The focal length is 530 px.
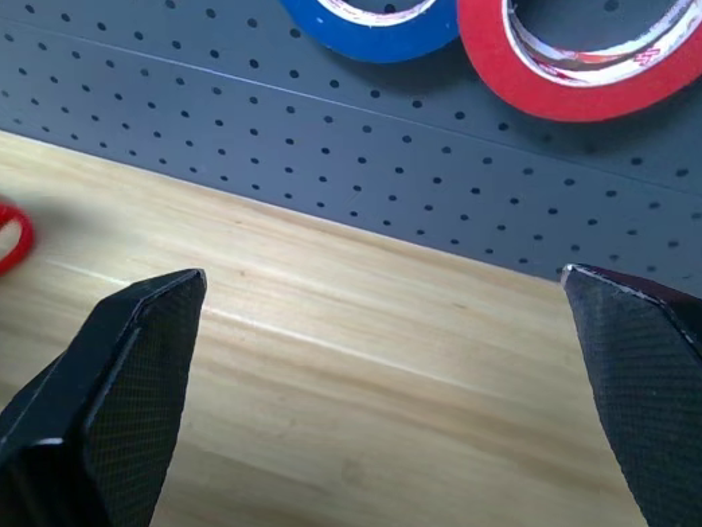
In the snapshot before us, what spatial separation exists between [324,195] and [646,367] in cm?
30.3

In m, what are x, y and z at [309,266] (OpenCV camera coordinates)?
(-0.028, 0.002, 0.352)

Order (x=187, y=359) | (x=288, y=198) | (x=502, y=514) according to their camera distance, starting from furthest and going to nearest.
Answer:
(x=288, y=198), (x=502, y=514), (x=187, y=359)

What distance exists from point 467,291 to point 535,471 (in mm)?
118

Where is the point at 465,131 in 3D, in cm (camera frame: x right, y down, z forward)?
(6.5, -7.5, 30.1)

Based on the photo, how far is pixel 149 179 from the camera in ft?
1.276

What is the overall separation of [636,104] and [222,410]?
25.2 cm

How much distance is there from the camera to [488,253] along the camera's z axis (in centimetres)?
36.7

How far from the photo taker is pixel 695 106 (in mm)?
255

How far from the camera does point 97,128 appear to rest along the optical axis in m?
0.382

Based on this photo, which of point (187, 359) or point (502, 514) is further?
point (502, 514)

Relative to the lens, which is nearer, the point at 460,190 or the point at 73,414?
the point at 73,414

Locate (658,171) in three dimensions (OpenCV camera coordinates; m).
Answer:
(0.167, -0.050, 0.290)

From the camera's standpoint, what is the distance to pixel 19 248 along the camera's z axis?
332mm

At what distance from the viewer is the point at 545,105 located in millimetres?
244

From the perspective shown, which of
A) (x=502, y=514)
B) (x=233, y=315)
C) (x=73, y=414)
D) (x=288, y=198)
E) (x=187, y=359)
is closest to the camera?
(x=73, y=414)

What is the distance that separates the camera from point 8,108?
1.291 feet

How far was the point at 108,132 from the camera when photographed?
1.249 feet

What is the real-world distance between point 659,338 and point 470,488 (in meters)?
0.224

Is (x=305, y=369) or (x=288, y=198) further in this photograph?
(x=288, y=198)

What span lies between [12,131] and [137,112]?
13.2cm

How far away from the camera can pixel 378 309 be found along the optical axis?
33.6cm
